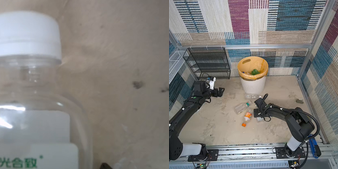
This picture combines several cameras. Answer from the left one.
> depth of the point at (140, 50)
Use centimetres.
10.4 cm.
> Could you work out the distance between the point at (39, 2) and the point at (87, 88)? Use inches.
2.5 in.
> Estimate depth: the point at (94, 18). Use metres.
0.098 m.
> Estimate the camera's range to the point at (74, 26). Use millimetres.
95 mm.
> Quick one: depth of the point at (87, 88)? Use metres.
0.098 m.
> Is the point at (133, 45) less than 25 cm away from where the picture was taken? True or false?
True.
